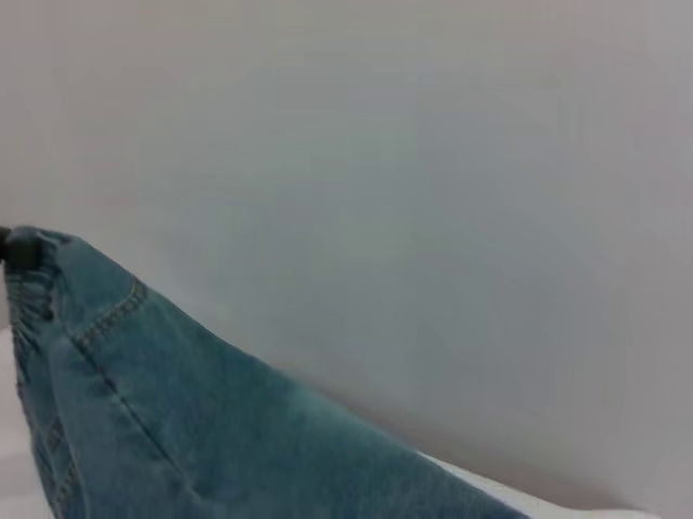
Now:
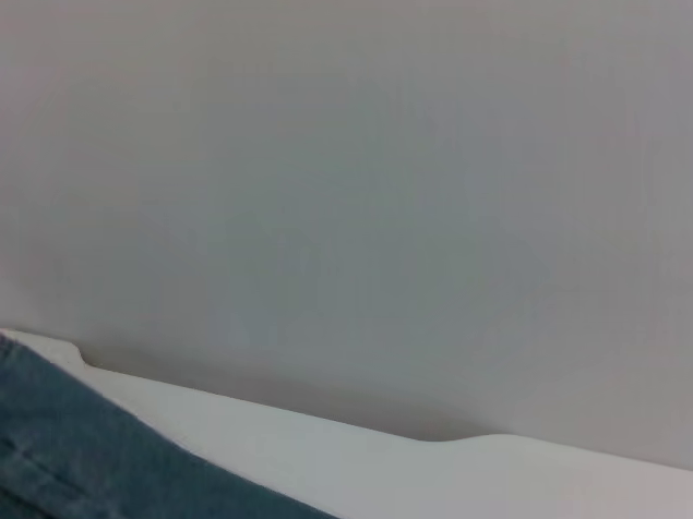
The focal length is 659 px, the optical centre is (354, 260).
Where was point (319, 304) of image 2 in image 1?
[477, 382]
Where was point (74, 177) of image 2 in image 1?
[282, 254]
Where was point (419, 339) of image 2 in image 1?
[566, 425]
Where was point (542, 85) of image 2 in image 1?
out of view
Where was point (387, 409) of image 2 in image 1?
[529, 477]
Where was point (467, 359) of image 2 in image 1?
[608, 448]
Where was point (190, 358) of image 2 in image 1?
[356, 406]
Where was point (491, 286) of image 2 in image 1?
[638, 393]
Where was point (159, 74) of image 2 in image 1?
[367, 190]
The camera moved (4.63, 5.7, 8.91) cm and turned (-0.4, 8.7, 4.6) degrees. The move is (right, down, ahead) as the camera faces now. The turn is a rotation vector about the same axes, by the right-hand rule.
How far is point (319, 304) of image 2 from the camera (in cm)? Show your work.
Match in image 1: (477, 382)
Lens distortion: small
Without the rotation = (477, 382) rotated by (0.4, -8.7, -4.6) degrees = (385, 369)
Parallax in x = 385 - 319 = 66 px
Pixels from centre = 385 - 354 = 31 px
Depth = (focal length · move right - pixels from centre · move ahead) / parallax = (659 · 4.63 - 31 · 8.91) / 66 = (3051.17 - 276.21) / 66 = 2774.96 / 66 = 42.0 cm
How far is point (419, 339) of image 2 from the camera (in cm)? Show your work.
Match in image 1: (566, 425)
Lens distortion: small
Without the rotation = (566, 425) rotated by (0.4, -8.7, -4.6) degrees = (471, 401)
Parallax in y = 401 - 339 = 62 px
Pixels from centre = 401 - 260 = 141 px
Depth = (focal length · move down - pixels from centre · move ahead) / parallax = (659 · 5.7 - 141 · 8.91) / 62 = (3756.3 - 1256.31) / 62 = 2499.99 / 62 = 40.3 cm
